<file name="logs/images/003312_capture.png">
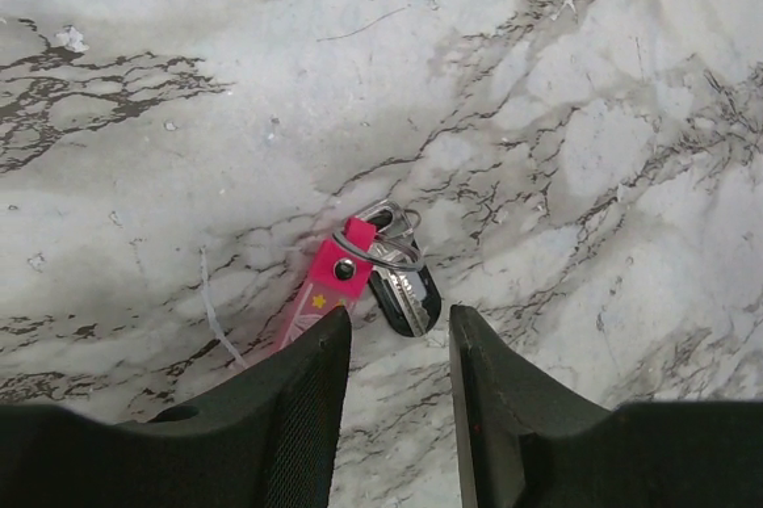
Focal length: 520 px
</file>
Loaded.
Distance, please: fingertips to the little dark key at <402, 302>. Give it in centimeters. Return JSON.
{"value_cm": 3.9}

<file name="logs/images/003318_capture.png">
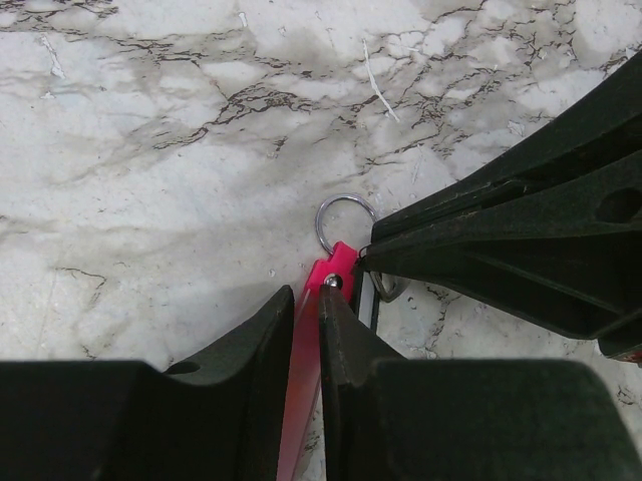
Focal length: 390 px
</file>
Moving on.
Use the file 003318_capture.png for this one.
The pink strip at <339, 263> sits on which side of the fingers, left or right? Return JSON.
{"value": "right"}

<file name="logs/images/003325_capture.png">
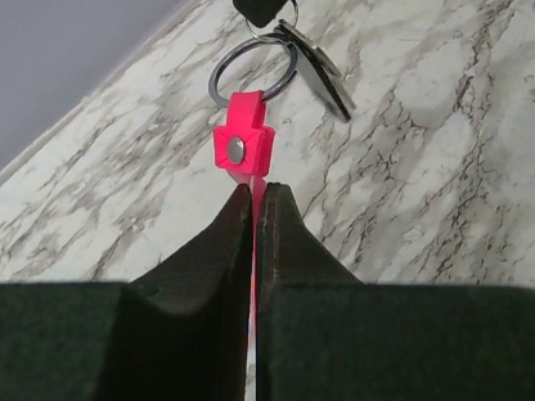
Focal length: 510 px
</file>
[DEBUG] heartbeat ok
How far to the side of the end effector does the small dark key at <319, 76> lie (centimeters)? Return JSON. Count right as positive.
{"right_cm": 2.0}

